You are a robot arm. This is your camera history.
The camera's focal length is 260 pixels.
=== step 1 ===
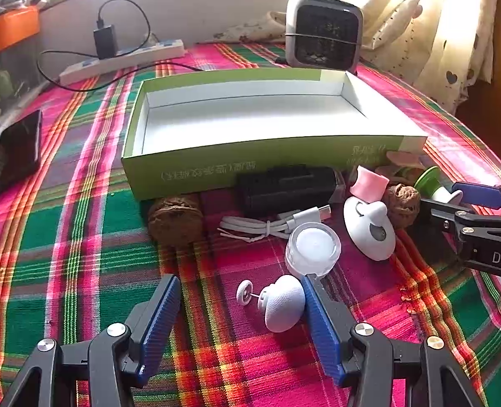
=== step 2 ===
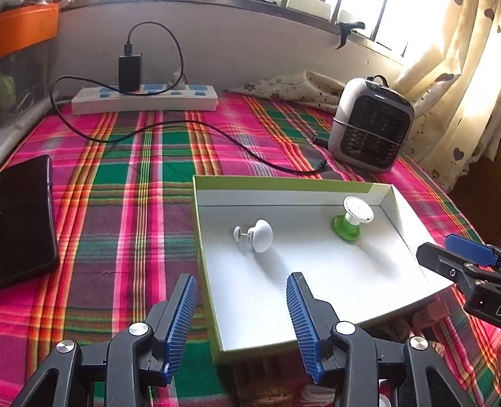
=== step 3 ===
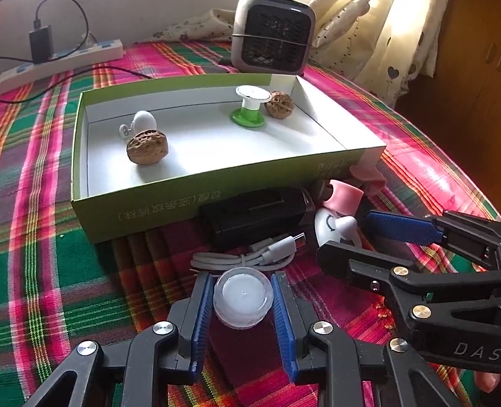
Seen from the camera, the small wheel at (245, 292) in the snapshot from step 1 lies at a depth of 4.7 inches.
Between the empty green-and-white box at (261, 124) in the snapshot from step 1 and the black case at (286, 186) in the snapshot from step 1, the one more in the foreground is the black case.
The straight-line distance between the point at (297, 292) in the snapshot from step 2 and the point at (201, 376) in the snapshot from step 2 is 3.5 inches.
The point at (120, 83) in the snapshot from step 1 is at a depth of 12.8 inches.
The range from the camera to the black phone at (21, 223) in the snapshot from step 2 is 6.2 inches.
